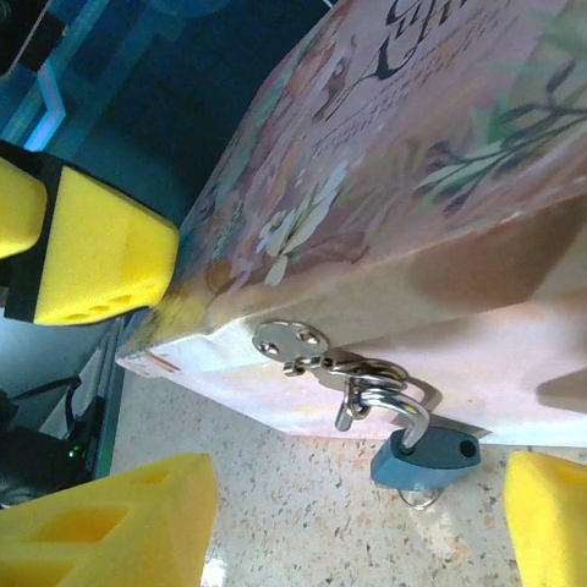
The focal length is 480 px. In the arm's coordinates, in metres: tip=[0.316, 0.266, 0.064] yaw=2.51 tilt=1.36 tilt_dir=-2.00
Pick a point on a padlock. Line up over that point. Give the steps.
Padlock: pixel (426, 457)
Where the gripper would land: (513, 550)
Gap right in the picture ≈ -0.007 m
Gap up in the picture ≈ 0.020 m
Picture right, in the arm's axes = (cos(yaw), sin(yaw)) = (cos(2.51), sin(2.51)) = (-0.807, 0.590)
Picture up, in the arm's axes = (-sin(yaw), cos(yaw)) = (-0.590, -0.807)
Move = gap right × picture right + gap up × picture up = -0.007 × (-0.807, 0.590) + 0.020 × (-0.590, -0.807) = (-0.006, -0.020) m
New position = tip + move = (0.316, 0.266) + (-0.006, -0.020) = (0.310, 0.246) m
Distance to move = √((-0.006)² + (-0.020)²) = 0.021 m
Lined up before moving (within 0.02 m)? 0.021 ≥ 0.02, so no
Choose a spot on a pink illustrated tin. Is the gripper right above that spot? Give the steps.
Pink illustrated tin: pixel (472, 159)
Where the gripper would land: (513, 550)
Gap right in the picture ≈ 0.051 m, after correcting for the viewing angle (in raw pixels, the point is left of the landing spot)
Gap up in the picture ≈ 0.017 m
Picture right, in the arm's axes = (cos(yaw), sin(yaw)) = (cos(2.51), sin(2.51)) = (-0.807, 0.590)
Picture up, in the arm's axes = (-sin(yaw), cos(yaw)) = (-0.590, -0.807)
Move = gap right × picture right + gap up × picture up = 0.051 × (-0.807, 0.590) + 0.017 × (-0.590, -0.807) = (-0.051, 0.016) m
New position = tip + move = (0.316, 0.266) + (-0.051, 0.016) = (0.265, 0.282) m
Distance to move = √((-0.051)² + 0.016²) = 0.053 m
Lined up (within 0.02 m)? 0.053 ≥ 0.02, so no
